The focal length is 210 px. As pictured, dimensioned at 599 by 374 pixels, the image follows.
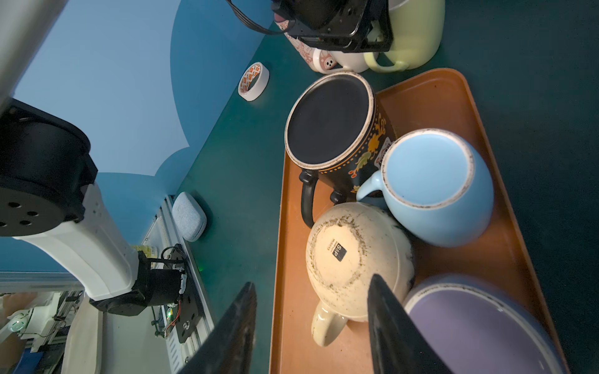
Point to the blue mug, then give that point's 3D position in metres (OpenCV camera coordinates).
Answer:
[437,188], at (0.090, 0.011, 0.139)

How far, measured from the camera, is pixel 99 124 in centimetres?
51.8

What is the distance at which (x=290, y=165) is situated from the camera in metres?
0.37

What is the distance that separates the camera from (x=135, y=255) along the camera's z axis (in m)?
0.37

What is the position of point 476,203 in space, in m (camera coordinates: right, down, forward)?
(0.117, 0.021, 0.140)

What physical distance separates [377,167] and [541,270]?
0.15 metres

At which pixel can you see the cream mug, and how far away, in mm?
(353, 252), 171 mm

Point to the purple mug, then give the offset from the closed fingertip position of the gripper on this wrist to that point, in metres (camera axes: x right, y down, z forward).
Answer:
(479, 326), offset (0.102, 0.032, 0.025)

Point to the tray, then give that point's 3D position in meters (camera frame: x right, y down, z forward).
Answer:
(454,97), at (0.181, -0.081, 0.249)

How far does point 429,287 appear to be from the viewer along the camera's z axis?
13.8cm

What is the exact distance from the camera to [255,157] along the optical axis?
1.497 ft

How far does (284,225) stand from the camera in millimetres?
336

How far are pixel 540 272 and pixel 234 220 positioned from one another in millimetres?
418

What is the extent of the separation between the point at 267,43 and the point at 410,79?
0.47 m

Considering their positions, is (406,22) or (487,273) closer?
(487,273)

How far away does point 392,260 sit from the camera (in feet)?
0.55

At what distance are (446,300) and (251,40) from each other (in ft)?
2.32

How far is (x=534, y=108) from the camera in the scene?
7.99 inches

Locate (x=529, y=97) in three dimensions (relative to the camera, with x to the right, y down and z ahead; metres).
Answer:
(0.226, -0.067, 0.208)

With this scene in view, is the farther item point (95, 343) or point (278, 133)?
point (95, 343)

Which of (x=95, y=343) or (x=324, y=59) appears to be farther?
(x=95, y=343)
